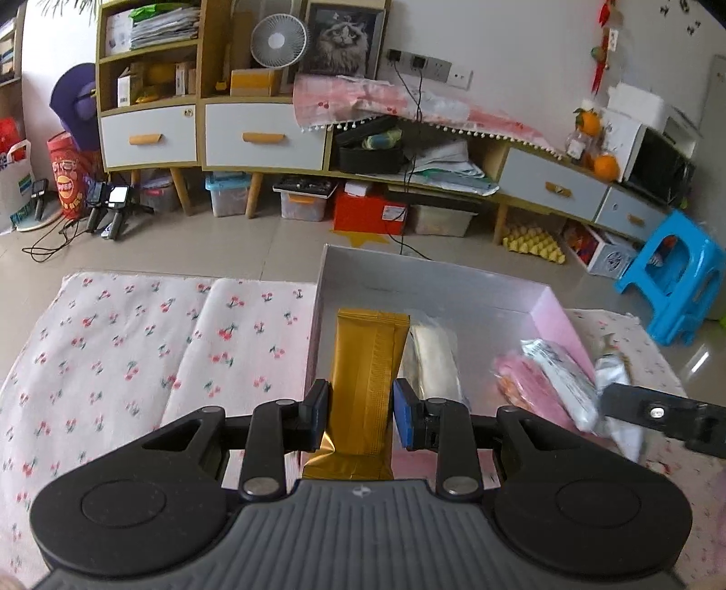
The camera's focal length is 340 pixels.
Prompt: Give me the depth of the surface at column 199, row 98. Roughly is fine.
Response: 29 inches

Prompt: Depth estimate for the surface at column 174, row 267, please. Roughly is fine.
Response: 33 inches

Prompt: From where this photo was taken, how far away is the surface at column 599, row 228? Roughly is fine.
Response: 45 inches

Prompt: What's the distance to the surface at column 278, row 118 from the camera position? Roughly is fine.
Response: 32 inches

Prompt: How far apart, point to point, are the surface at column 278, row 118 and the surface at column 408, row 549? Roughly is fine.
Response: 39 inches

